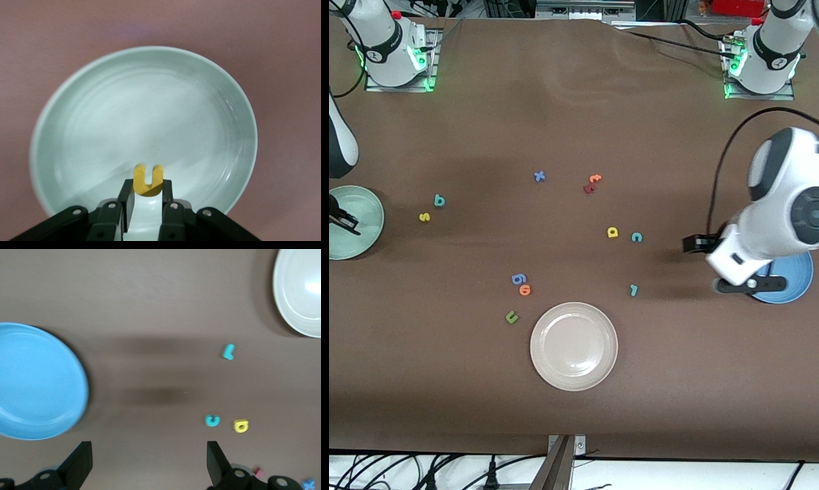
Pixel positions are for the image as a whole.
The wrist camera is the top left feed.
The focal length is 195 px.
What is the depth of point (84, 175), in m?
0.183
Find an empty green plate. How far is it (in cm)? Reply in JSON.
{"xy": [200, 100], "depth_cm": 18.2}
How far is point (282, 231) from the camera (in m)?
0.264
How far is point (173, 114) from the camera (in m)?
0.183
